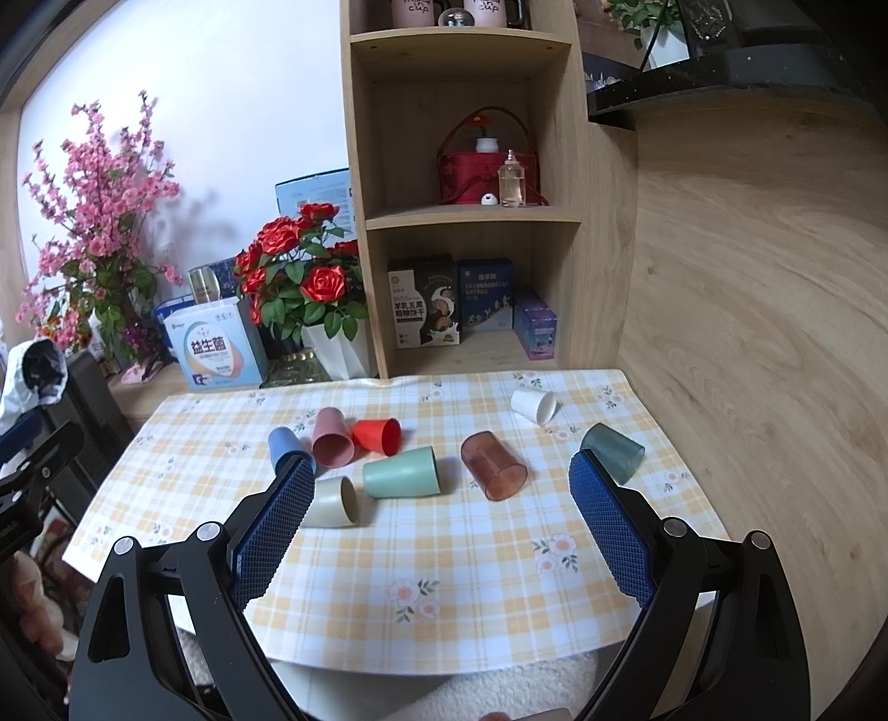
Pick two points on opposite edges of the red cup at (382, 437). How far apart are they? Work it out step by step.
Actual size ≈ 8.2 cm
Endpoints: (353, 440), (401, 436)
Size in the image = √((401 − 353)² + (440 − 436)²) = 48 px
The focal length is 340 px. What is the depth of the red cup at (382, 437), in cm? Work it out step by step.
Depth = focal length × actual size ÷ size in the image = 340 × 8.2 ÷ 48 = 58.1 cm
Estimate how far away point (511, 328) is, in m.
1.009
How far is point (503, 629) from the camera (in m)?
0.305
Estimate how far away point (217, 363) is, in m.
0.809
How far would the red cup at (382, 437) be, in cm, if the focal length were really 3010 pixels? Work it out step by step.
Depth = focal length × actual size ÷ size in the image = 3010 × 8.2 ÷ 48 = 514.2 cm
